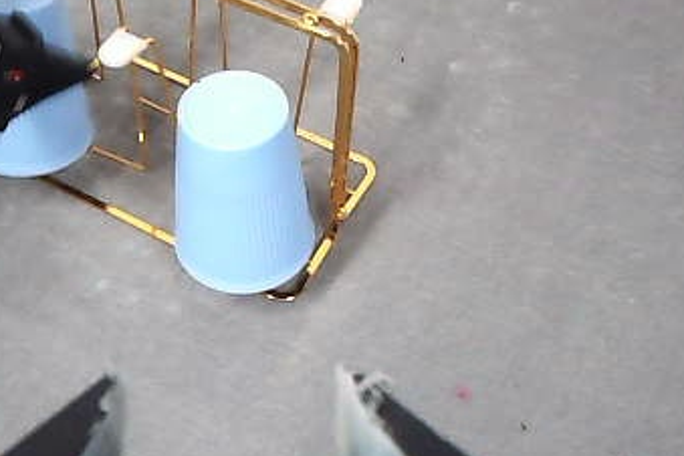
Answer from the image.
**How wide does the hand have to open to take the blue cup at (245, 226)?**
about 68 millimeters

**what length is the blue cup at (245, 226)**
about 126 millimeters

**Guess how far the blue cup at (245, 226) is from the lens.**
about 477 millimeters

